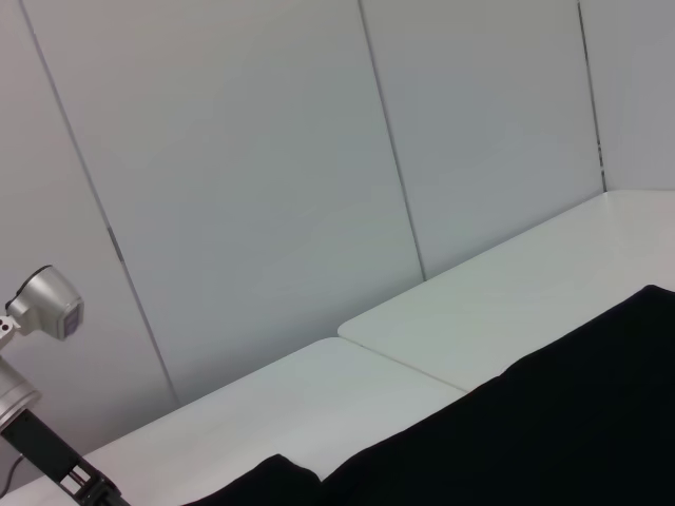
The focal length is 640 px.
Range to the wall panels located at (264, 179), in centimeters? 84.5
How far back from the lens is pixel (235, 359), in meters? 0.875
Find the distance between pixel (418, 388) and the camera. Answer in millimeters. 668
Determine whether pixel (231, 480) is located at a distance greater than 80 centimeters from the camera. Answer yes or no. No.
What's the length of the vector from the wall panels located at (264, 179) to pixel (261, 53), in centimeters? 15.9
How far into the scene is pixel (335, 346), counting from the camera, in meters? 0.831
